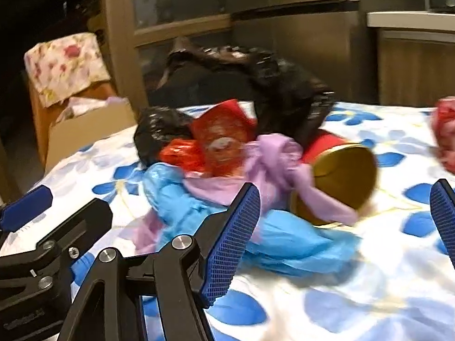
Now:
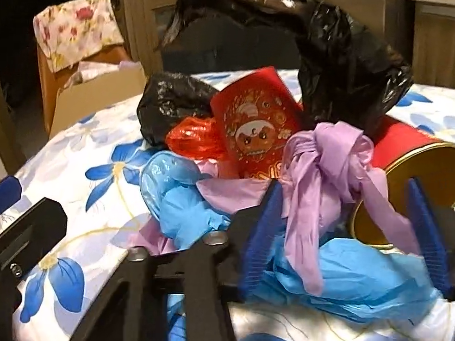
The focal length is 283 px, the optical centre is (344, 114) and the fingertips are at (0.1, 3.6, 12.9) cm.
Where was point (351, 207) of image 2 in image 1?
[288, 192]
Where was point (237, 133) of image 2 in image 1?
[210, 146]
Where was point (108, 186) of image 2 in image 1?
[113, 197]
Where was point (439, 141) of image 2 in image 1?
[349, 143]
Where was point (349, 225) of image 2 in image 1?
[288, 205]
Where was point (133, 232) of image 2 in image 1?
[135, 228]
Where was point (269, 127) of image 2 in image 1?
[233, 141]
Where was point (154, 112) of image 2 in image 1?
[148, 138]
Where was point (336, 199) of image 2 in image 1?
[276, 186]
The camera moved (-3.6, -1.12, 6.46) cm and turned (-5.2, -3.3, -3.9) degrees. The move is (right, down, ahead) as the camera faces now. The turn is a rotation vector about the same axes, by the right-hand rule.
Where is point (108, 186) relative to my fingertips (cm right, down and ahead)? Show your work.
Same point in image 1: (113, 197)
Lens distortion: large, but it mostly cancels out here
Without the rotation = (113, 197) rotated by (5.2, 3.3, 3.9) degrees = (139, 153)
Parallax in y = 153 - 186 = -33 px
Pixels from centre = 153 - 114 = 39 px
Depth = (focal length * move down - pixels from centre * move ahead) / parallax = (283 * (-1.12) - 39 * 6.46) / (-33) = (-316.96 - 251.94) / (-33) = -568.9 / (-33) = 17.2 cm
Right of the camera: about -20.2 cm
Down from the camera: about 6.2 cm
From the fingertips = (right, down, depth) - fingertips = (-20.2, 6.2, 17.2) - (0.1, 3.6, 12.9) = (-20.3, 2.6, 4.3) cm
Is that point where the fingertips would close? no
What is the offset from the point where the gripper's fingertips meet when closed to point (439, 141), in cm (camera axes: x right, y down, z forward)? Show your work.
Same point in image 1: (349, 143)
Lens distortion: small
Without the rotation = (349, 143) rotated by (5.2, 3.3, 3.9) degrees = (364, 118)
Parallax in x = 364 - 439 = -75 px
Pixels from centre = 364 - 344 = 20 px
Depth = (focal length * move right - pixels from centre * move ahead) / parallax = (283 * (-3.6) - 20 * 6.46) / (-75) = (-1018.8 - 129.2) / (-75) = -1148 / (-75) = 15.3 cm
Right of the camera: about 5.4 cm
Down from the camera: about 1.6 cm
From the fingertips = (right, down, depth) - fingertips = (5.4, 1.6, 15.3) - (0.1, 3.6, 12.9) = (5.3, -2.0, 2.4) cm
Is that point where the fingertips would close? no
